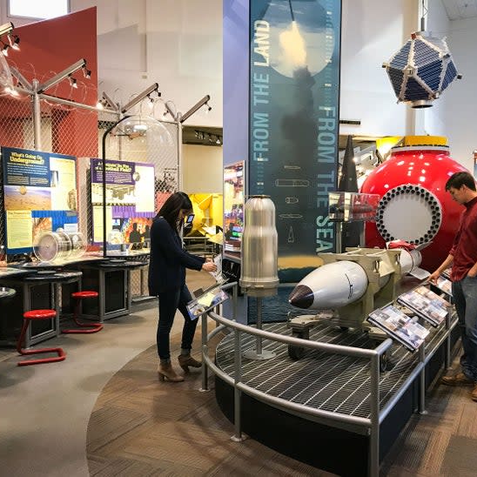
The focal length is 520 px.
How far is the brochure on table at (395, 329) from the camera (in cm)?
306.4
